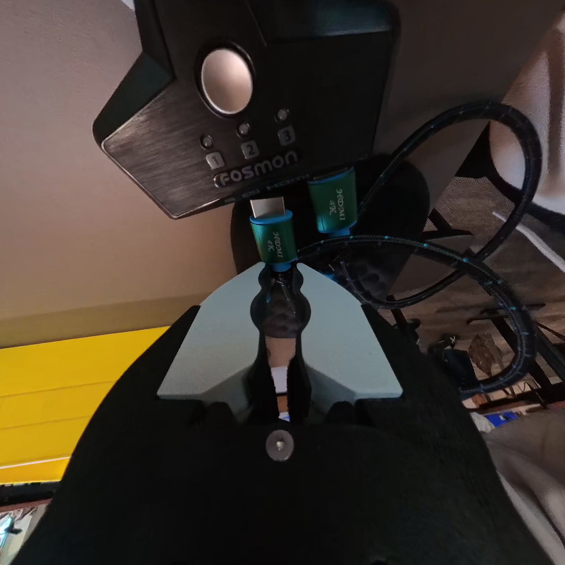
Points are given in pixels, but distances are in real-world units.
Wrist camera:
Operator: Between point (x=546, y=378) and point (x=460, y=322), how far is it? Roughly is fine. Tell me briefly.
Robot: Around 0.63 metres, point to point.
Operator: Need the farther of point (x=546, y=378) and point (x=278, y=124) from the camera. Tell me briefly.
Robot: Point (x=546, y=378).
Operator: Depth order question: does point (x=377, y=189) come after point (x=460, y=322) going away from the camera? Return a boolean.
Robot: false
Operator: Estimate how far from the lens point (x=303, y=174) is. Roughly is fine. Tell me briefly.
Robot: It's about 0.09 metres away.
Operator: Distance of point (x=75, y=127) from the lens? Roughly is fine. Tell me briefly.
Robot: It's about 0.10 metres away.
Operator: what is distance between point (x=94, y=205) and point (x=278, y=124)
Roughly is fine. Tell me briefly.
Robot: It comes to 0.12 metres.
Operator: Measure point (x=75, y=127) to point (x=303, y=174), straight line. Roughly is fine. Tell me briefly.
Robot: They're about 0.10 metres apart.
